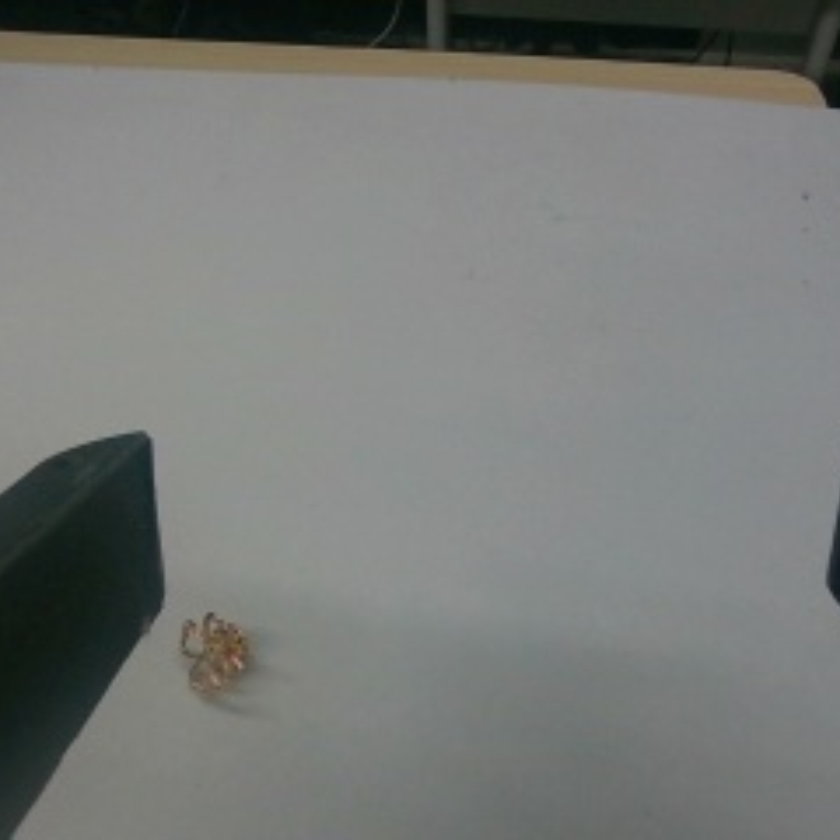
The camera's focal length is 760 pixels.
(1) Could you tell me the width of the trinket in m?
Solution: 0.014 m
